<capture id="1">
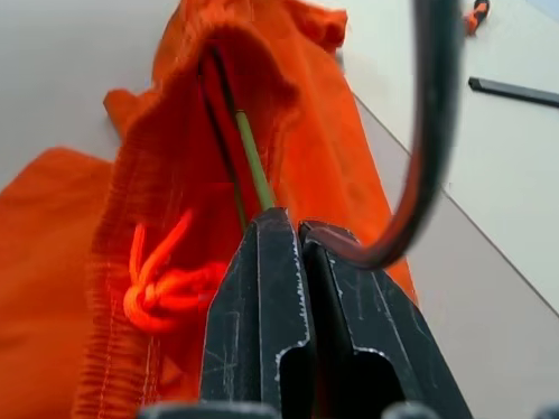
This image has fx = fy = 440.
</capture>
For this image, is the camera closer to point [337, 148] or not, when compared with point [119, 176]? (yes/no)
No.
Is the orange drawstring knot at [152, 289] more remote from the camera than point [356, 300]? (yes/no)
Yes.
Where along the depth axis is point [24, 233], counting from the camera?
20.8 cm.
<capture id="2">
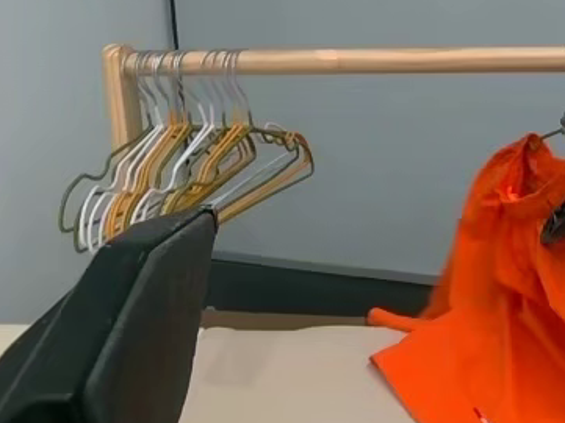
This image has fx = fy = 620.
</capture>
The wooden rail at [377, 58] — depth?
64.0 cm.
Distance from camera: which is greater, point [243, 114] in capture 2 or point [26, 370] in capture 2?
Point [243, 114] in capture 2.
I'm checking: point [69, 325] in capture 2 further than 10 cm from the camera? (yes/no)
No.
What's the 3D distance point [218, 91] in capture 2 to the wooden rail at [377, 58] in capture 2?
17.4 cm.
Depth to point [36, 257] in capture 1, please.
20.2 cm.
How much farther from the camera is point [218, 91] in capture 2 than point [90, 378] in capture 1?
52.9 cm.
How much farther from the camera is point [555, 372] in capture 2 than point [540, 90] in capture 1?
6.8 cm.
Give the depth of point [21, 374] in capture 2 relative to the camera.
6.7 cm.
